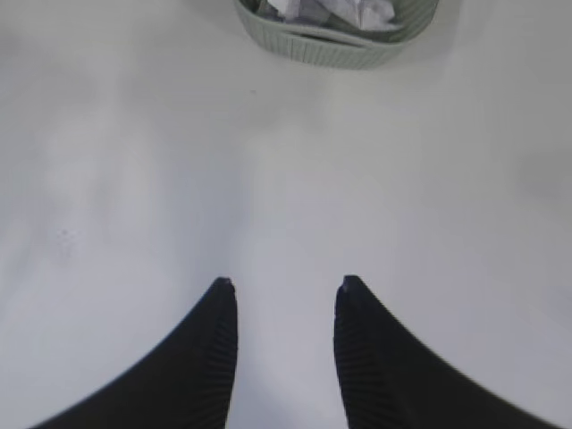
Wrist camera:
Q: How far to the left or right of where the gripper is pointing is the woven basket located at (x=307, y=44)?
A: 2.2 centimeters right
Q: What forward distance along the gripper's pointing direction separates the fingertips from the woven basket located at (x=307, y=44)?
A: 23.6 centimeters
